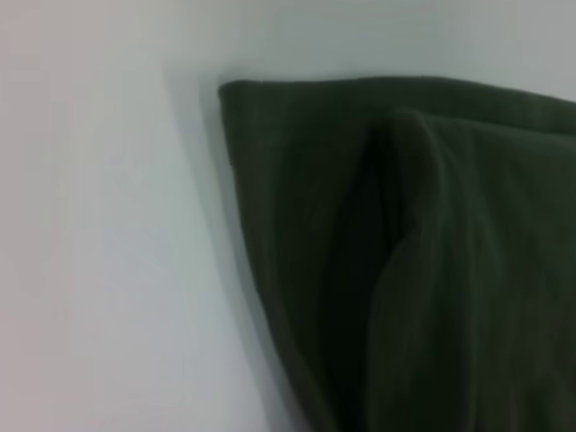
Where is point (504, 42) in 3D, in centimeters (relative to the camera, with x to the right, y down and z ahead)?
(8.4, -6.8, 23.8)

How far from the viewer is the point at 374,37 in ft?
0.678

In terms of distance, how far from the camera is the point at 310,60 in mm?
193

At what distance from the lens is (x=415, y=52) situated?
215 mm

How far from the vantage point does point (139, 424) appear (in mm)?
152

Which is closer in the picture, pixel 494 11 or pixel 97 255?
pixel 97 255

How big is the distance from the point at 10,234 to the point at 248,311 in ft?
0.212

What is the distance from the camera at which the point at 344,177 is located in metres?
0.191

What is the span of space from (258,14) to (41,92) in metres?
0.070

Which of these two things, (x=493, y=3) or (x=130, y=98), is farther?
(x=493, y=3)

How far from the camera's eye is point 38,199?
0.147 metres

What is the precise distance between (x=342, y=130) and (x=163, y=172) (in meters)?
0.062

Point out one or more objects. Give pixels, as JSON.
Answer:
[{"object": "shirt", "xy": [453, 273]}]

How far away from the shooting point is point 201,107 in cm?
17.2

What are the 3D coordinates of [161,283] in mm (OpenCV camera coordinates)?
(-33, 18, 159)

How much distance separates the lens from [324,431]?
17.5cm

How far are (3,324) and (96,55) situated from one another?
71 millimetres
